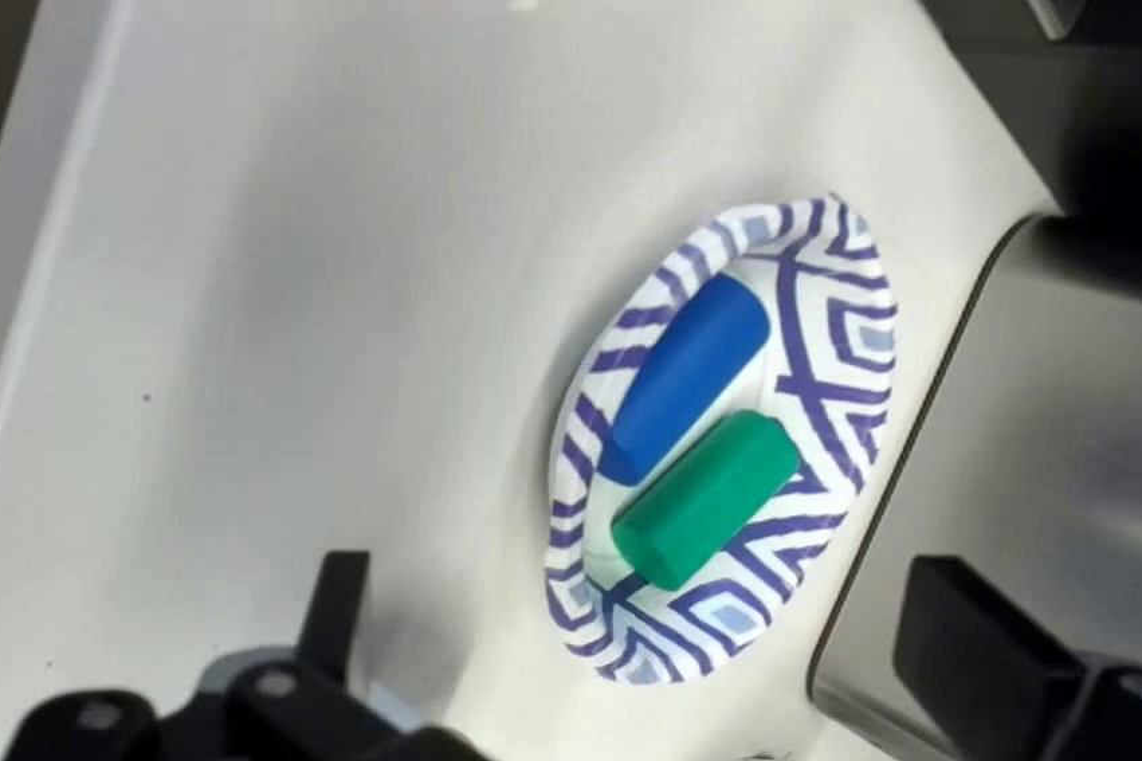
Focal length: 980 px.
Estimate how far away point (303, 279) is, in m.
0.215
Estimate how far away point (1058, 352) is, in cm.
38.0
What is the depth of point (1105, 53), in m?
0.295
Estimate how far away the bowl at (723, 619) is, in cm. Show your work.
Real size ≈ 17.0 cm
Opposite edges: (564, 644), (870, 231)
Apparent size = √((870 − 564)² + (644 − 231)²) = 514 px
Depth = focal length × real size / apparent size = 980 × 17.0 / 514 = 32.4 cm
